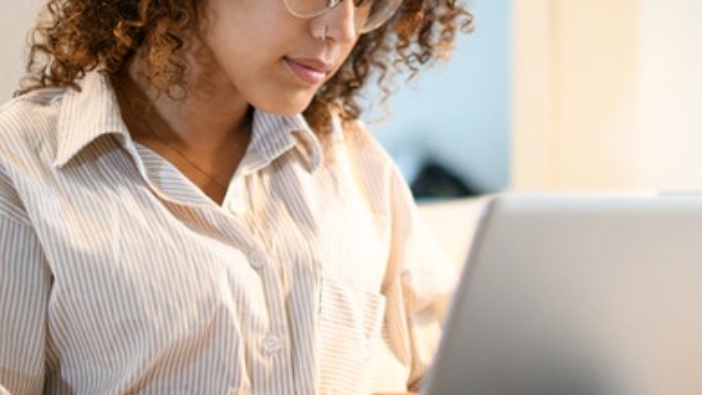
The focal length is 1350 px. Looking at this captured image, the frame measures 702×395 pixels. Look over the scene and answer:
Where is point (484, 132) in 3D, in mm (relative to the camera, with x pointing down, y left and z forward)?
(-213, -438, 4385)

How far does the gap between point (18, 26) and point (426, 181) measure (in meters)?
1.70

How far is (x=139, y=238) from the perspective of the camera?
1130 millimetres

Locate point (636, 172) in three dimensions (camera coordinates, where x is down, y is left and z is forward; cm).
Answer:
(-4, -46, 215)

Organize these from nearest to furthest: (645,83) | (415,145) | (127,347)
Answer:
(127,347) → (645,83) → (415,145)

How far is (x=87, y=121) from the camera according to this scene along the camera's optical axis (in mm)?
1155

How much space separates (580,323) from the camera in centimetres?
86

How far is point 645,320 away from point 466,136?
3481 millimetres

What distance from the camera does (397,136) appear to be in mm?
4306

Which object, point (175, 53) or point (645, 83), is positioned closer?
point (175, 53)

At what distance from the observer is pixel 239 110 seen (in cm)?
129

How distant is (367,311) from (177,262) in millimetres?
229

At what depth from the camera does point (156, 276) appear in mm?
1119

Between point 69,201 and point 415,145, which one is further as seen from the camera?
point 415,145

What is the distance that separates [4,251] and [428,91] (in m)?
3.24

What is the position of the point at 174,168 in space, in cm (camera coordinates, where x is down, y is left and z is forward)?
(-2, 15, 117)

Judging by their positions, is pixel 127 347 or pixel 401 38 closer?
pixel 127 347

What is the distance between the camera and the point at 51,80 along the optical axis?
4.15 feet

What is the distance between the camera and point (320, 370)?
1.21 metres

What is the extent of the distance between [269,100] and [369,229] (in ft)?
0.60

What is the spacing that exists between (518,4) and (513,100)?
6.5 inches

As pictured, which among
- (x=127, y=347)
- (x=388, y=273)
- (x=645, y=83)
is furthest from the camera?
(x=645, y=83)

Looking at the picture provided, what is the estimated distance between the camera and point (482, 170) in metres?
4.38
